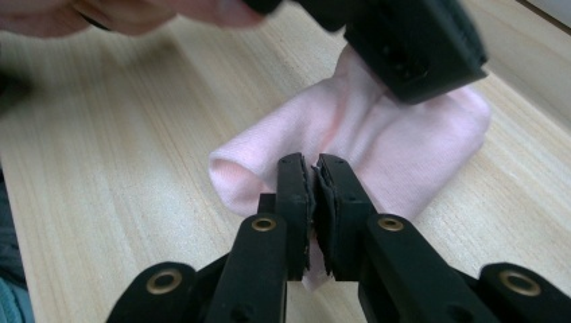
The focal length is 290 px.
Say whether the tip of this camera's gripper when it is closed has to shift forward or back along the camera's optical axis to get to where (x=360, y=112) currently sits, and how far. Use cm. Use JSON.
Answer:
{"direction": "back", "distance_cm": 1.9}

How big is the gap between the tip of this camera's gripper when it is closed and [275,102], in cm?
4.9

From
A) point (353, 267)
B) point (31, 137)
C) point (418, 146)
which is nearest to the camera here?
point (353, 267)

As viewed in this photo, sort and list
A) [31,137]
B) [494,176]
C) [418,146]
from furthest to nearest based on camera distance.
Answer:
1. [31,137]
2. [494,176]
3. [418,146]

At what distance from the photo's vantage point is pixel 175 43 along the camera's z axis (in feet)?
0.545

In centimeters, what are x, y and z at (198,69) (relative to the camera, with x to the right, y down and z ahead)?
(-4.6, -4.9, 15.7)

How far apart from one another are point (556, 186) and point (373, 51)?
95 mm

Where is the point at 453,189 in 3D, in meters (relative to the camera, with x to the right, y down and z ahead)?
(0.068, 0.011, 0.118)

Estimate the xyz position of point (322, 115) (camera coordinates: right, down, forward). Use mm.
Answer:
(12, -15, 95)

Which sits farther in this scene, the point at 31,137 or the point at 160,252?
the point at 31,137

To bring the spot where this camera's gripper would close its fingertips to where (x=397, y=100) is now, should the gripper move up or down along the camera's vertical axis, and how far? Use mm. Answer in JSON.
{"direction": "up", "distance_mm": 26}

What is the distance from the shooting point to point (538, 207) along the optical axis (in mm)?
112

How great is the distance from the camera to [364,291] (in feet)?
0.219

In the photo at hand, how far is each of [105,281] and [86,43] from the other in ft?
0.458

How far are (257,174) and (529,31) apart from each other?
15.4 cm

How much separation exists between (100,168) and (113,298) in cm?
6.0

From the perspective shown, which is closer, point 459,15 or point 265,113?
point 459,15

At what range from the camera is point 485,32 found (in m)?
0.145

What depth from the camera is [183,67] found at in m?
0.158

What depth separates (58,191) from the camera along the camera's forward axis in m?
0.137

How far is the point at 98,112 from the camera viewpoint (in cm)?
15.3

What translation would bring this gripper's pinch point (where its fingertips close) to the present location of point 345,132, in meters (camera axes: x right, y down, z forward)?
(0.011, -0.016, -0.017)

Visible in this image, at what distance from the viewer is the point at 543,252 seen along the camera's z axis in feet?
0.347

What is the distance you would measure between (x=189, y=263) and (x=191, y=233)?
0.039ft

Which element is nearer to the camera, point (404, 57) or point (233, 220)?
point (404, 57)

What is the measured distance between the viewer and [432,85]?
8.7 cm
